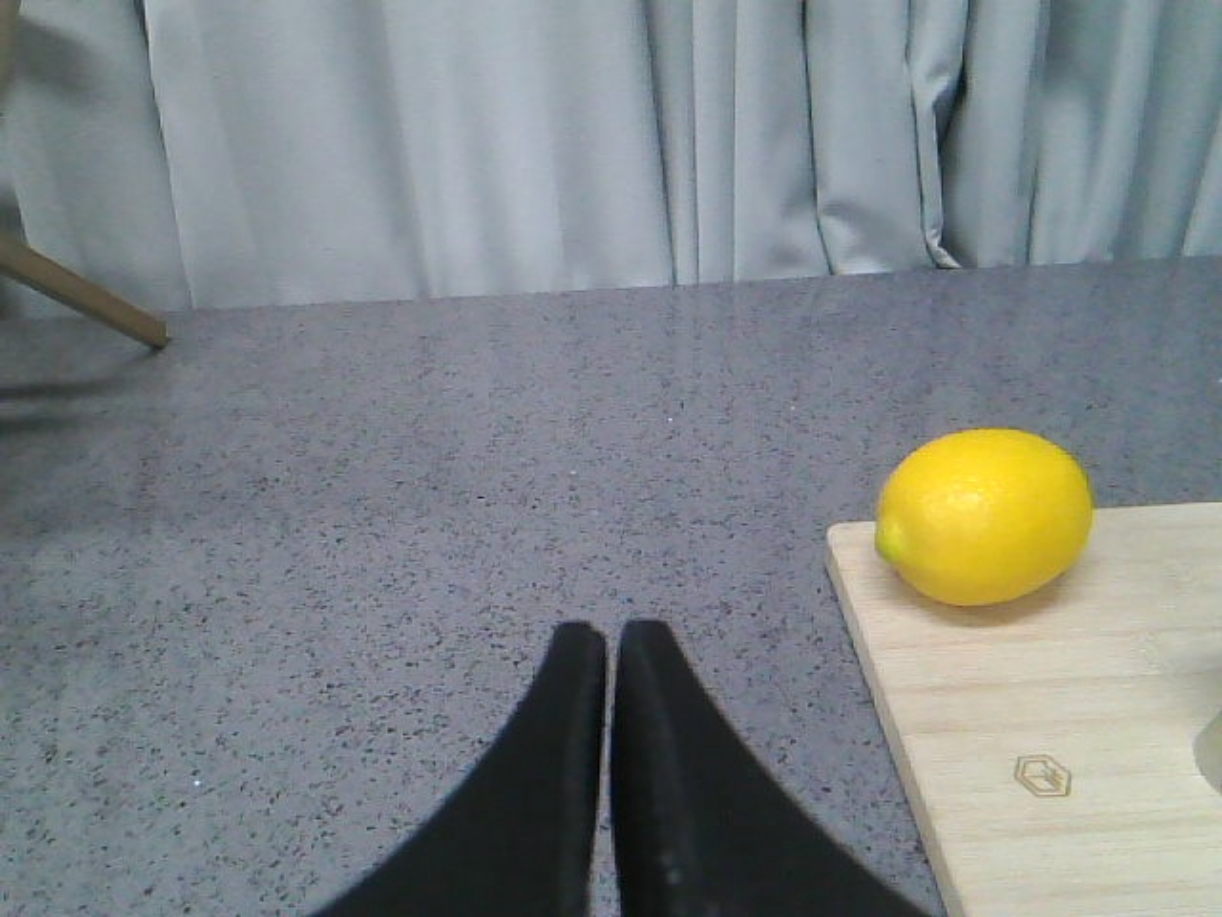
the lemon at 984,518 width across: 7.9 cm
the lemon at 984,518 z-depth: 34.1 cm
